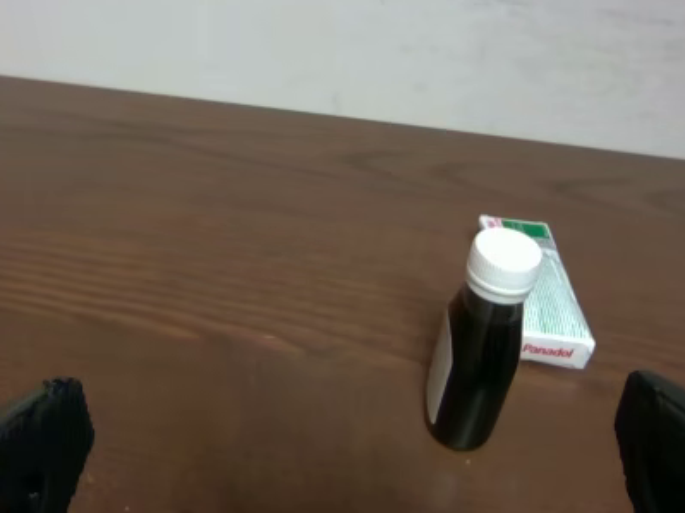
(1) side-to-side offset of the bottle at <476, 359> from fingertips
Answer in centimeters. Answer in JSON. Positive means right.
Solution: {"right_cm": 6.1}
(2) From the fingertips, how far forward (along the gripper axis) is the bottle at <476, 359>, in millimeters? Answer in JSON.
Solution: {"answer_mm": 123}
